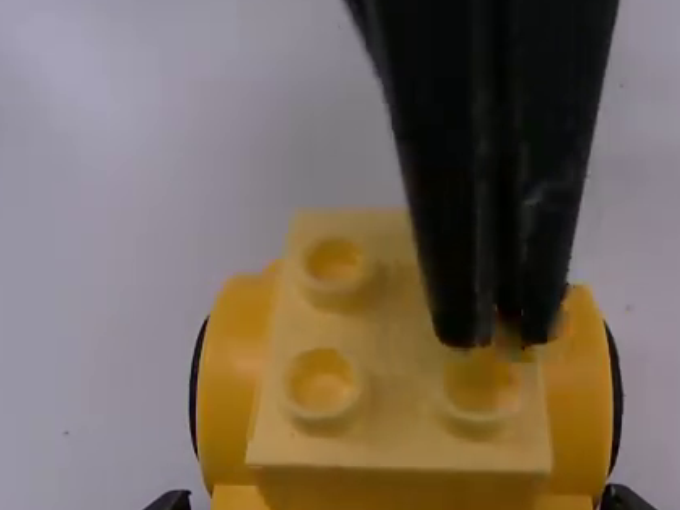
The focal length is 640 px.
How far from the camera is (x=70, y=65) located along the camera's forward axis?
0.194 meters

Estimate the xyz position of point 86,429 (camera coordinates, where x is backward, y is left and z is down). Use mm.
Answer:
(-117, 46, 32)

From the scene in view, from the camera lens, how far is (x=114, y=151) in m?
0.167

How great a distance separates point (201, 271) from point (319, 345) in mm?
72

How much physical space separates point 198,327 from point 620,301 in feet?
0.282

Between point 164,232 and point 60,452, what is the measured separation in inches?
2.08

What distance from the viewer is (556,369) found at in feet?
0.269

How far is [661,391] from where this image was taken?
11.2 cm

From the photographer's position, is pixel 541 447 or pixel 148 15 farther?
pixel 148 15

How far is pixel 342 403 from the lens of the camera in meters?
0.069

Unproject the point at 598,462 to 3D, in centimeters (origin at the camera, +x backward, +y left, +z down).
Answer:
(-8.1, -3.5, 2.8)

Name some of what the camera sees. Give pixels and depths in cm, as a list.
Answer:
- pale brick (403, 442): 6.8 cm

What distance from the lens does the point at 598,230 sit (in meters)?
0.138

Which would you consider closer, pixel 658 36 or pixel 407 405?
pixel 407 405

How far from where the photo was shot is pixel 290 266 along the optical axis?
0.082m

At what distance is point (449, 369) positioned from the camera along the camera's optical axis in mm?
71

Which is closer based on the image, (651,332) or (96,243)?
(651,332)
